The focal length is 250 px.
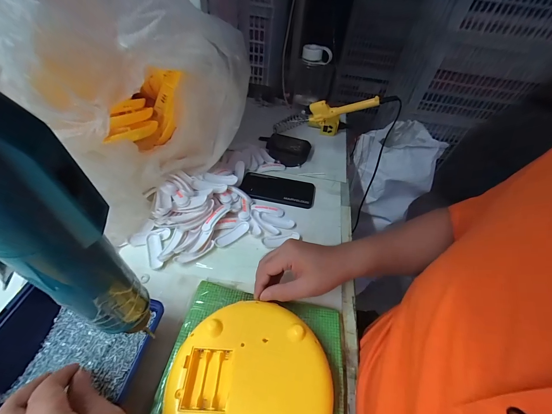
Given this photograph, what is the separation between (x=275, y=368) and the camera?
283 millimetres

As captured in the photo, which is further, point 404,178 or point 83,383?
point 404,178

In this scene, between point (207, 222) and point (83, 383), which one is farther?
point (207, 222)

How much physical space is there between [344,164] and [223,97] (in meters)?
0.366

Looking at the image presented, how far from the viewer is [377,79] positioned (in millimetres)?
1891

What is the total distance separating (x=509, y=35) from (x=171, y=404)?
1845 millimetres

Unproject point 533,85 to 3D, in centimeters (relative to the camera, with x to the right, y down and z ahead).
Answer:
(137.8, -65.0, 132.1)

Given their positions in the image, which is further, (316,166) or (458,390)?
(316,166)

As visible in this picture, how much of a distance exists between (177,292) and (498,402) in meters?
0.374

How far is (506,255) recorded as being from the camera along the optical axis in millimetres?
216

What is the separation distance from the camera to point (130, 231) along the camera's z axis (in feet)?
1.415

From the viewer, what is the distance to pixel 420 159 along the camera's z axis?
0.744 m

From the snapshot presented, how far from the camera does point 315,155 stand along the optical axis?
667 mm

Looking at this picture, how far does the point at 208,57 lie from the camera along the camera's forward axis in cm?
35.2

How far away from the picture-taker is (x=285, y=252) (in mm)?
331

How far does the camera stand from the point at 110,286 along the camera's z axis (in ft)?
0.438

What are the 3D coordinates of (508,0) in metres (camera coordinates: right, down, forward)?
(1.027, -0.914, 1.093)

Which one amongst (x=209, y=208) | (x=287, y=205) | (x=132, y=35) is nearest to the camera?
(x=132, y=35)

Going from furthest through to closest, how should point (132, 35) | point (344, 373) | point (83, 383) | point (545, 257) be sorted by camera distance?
point (344, 373) → point (132, 35) → point (83, 383) → point (545, 257)

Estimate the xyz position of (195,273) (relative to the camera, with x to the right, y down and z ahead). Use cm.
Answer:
(-13.2, 11.0, 40.5)

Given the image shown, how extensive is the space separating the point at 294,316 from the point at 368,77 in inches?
80.53

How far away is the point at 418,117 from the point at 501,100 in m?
0.414

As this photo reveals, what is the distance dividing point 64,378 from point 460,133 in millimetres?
1997
